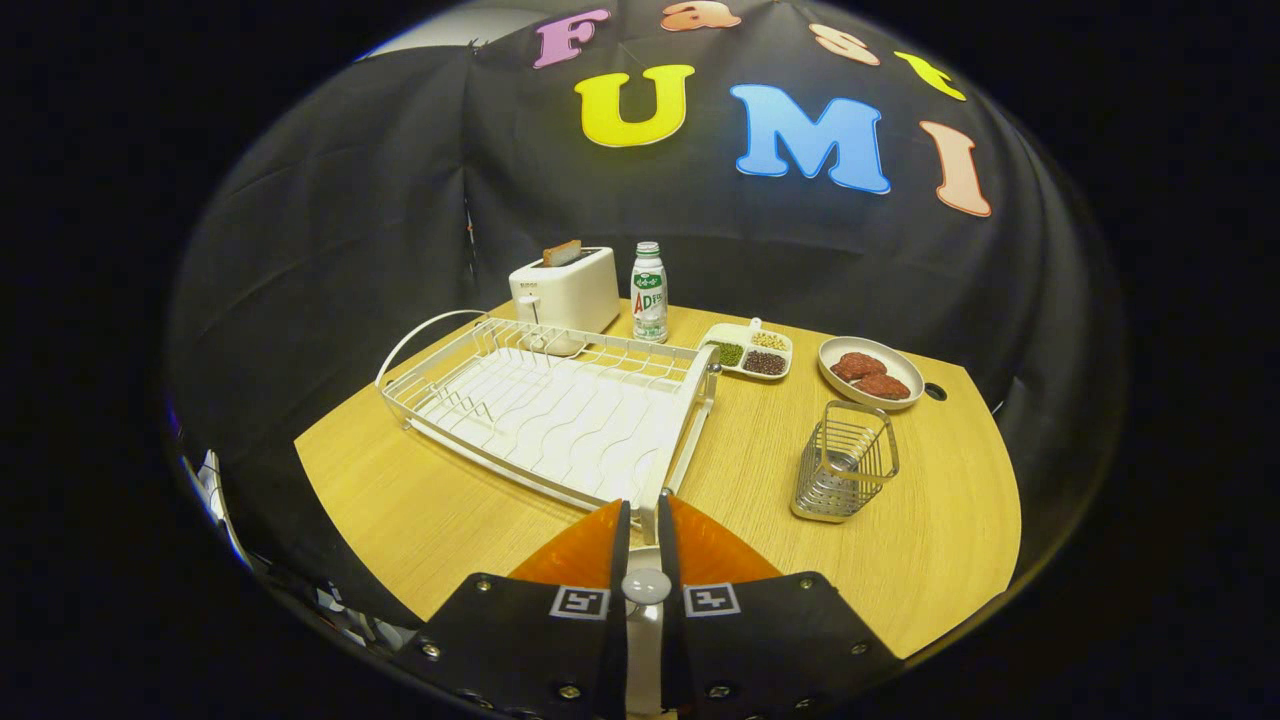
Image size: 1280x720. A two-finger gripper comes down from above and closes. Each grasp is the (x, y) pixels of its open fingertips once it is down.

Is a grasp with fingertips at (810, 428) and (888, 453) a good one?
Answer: Yes

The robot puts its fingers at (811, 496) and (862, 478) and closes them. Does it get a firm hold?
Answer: No

